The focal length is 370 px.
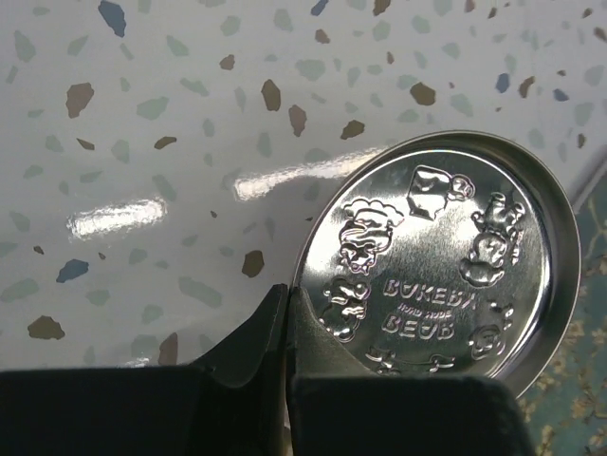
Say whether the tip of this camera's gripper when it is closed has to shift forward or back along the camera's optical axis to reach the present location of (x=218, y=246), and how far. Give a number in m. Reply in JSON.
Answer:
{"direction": "forward", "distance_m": 0.094}

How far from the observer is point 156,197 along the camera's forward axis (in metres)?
0.23

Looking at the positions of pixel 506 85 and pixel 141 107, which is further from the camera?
pixel 506 85

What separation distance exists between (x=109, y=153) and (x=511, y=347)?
0.25 meters

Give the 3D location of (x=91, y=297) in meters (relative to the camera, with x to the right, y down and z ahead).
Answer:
(-0.135, 0.041, 0.226)

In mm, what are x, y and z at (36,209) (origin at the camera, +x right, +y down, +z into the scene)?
(-161, -13, 216)

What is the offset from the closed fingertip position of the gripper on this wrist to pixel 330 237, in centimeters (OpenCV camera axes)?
(1.7, -2.2, 0.2)

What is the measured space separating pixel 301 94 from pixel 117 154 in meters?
0.12

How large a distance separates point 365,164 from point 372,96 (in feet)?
0.46

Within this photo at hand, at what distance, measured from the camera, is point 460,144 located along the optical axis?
0.15 m

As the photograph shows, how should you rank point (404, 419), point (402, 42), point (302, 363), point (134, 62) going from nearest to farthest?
point (404, 419)
point (302, 363)
point (134, 62)
point (402, 42)

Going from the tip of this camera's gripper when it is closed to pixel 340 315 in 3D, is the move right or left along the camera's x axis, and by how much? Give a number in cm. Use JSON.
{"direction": "right", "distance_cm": 2.2}

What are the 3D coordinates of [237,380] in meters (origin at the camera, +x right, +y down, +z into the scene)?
(-0.012, 0.025, 0.062)

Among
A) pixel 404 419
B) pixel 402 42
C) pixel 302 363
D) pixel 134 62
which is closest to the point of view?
pixel 404 419

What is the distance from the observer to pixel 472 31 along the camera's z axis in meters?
0.28

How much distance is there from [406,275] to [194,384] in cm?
14.0

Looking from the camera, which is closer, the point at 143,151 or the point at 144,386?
the point at 144,386

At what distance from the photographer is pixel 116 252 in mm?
228

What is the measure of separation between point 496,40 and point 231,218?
0.24 meters

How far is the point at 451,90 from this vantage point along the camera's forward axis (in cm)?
27.6

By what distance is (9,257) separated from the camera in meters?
0.21

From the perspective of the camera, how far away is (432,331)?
0.17 m

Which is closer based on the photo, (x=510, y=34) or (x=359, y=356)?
(x=359, y=356)

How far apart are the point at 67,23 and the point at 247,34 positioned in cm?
10.4

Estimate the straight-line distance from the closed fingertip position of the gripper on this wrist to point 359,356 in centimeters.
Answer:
4.7

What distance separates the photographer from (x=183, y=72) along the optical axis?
0.23 m

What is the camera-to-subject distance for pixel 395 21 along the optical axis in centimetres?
26.1
